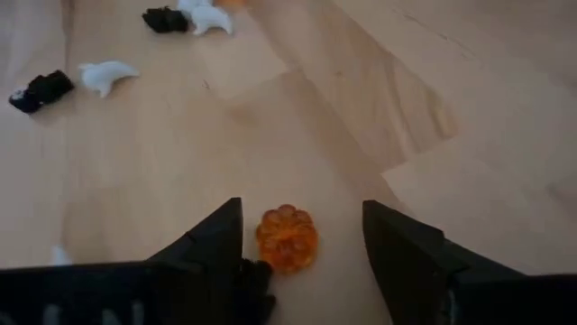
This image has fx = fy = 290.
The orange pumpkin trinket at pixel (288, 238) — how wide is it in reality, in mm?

Around 23 millimeters

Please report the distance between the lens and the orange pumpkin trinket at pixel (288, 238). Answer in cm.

Around 11 centimeters

